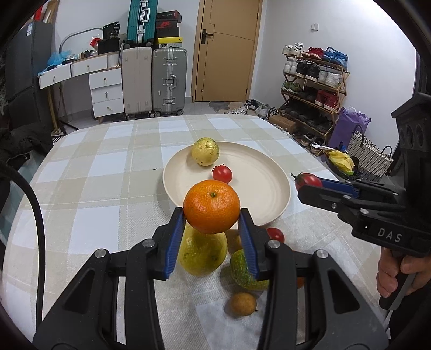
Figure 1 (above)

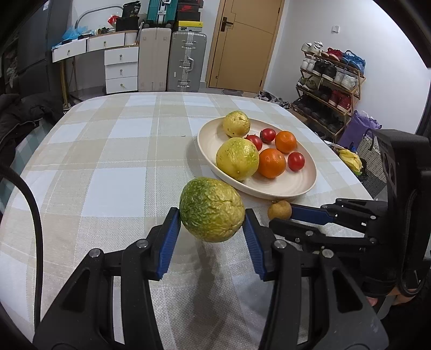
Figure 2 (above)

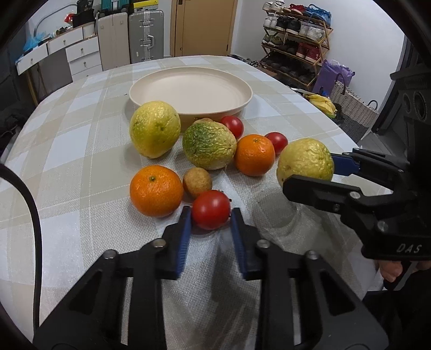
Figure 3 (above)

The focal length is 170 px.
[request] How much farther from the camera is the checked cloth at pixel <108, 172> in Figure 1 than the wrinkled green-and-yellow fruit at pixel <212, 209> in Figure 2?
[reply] 160 millimetres
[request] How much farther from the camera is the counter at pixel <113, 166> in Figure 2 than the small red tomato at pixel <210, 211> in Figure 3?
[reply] 90 millimetres
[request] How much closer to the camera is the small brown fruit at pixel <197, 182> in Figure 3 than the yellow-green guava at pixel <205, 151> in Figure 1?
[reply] 140 millimetres
